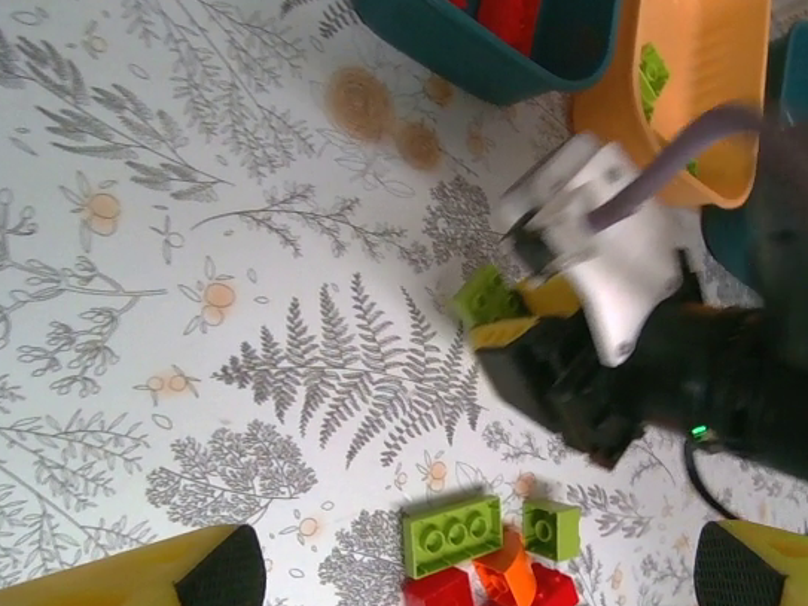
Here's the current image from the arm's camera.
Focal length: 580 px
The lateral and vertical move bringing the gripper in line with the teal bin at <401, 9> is 3.7 cm left and 9.4 cm up.
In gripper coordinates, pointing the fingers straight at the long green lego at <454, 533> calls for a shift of 1.0 cm left and 17.8 cm down.
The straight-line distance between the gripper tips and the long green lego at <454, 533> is 25.7 cm.
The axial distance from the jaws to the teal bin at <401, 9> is 26.3 cm.
